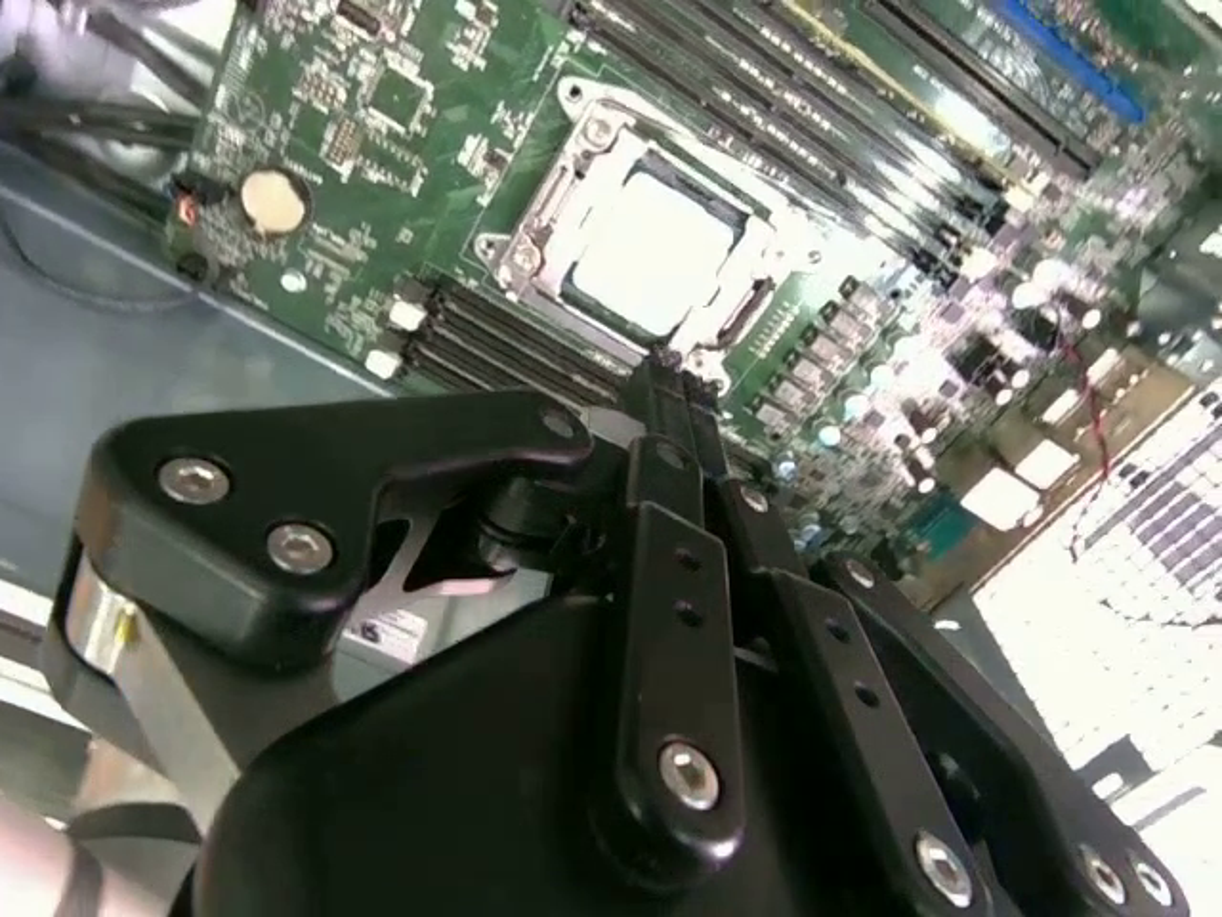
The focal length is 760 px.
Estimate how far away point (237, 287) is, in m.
0.263
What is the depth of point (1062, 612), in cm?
24.0
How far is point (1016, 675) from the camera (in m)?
0.244
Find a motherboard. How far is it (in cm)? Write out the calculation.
Pixel: (888, 218)
Endpoints: (209, 282), (1150, 282)
Span in pixels = 1150 - 209 = 941 px
Real span: about 32.1 cm
Distance from the camera = focal length * real span / span in pixels = 760 * 32.1 / 941 = 25.9 cm
